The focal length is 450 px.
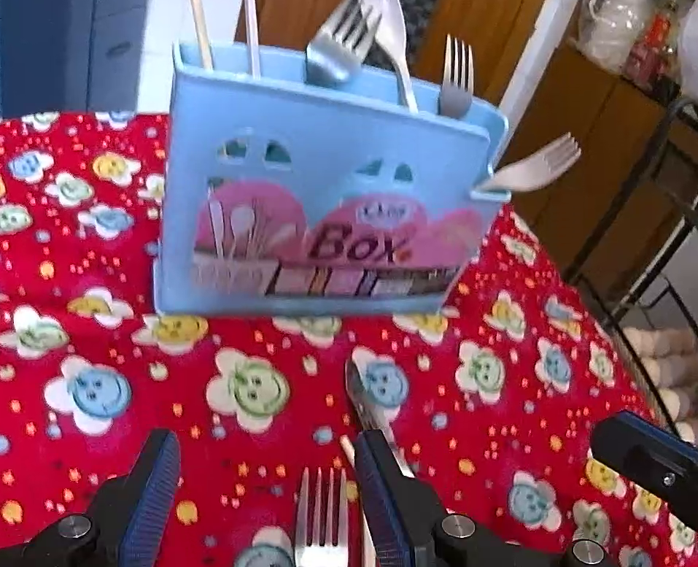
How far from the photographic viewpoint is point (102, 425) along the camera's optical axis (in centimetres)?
16.5

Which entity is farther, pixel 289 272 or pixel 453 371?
pixel 453 371

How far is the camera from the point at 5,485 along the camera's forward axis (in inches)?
5.07

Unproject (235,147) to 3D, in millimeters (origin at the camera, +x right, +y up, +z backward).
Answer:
(-45, 57, -175)

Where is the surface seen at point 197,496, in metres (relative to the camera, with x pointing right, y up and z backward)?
(-0.061, -0.089, -0.165)

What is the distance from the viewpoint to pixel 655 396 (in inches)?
15.33

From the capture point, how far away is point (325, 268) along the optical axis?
0.235 metres

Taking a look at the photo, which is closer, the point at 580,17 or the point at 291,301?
the point at 291,301

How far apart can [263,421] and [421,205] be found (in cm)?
12.8

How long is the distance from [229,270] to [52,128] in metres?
0.271

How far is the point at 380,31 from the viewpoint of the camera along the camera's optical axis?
0.226m

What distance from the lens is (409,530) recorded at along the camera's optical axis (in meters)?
0.076

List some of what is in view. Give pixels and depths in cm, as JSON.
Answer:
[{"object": "steel fork", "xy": [322, 560], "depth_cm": 16.3}, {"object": "white spoon", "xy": [388, 22], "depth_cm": 22.8}, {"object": "steel spoon", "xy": [359, 393], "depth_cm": 22.9}, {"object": "red flowered tablecloth", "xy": [4, 378], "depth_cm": 15.6}, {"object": "blue utensil box", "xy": [325, 202], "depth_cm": 20.2}]

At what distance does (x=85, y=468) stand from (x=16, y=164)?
271 mm

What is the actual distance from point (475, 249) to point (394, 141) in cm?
11.1

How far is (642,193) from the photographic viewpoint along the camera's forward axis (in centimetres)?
77.1

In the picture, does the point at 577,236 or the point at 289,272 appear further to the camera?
the point at 577,236

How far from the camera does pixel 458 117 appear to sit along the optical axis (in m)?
0.264
